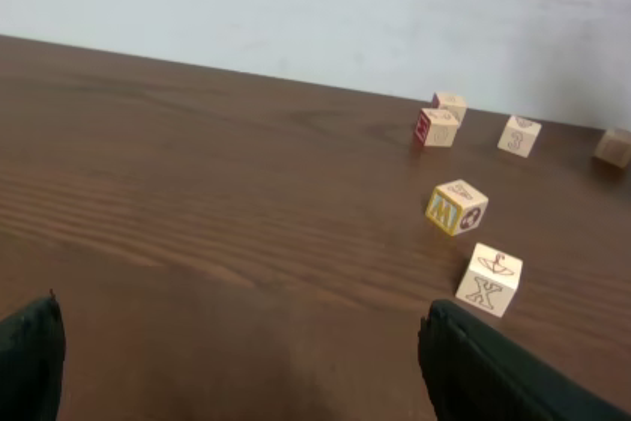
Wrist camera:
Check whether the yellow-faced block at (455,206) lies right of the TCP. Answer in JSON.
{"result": true}
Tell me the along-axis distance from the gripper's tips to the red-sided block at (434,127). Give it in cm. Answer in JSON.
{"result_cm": 37.7}
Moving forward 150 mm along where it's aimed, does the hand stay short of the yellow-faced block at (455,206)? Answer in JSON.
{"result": true}
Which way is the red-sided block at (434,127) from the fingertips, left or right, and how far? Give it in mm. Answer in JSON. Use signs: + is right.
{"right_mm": 190}
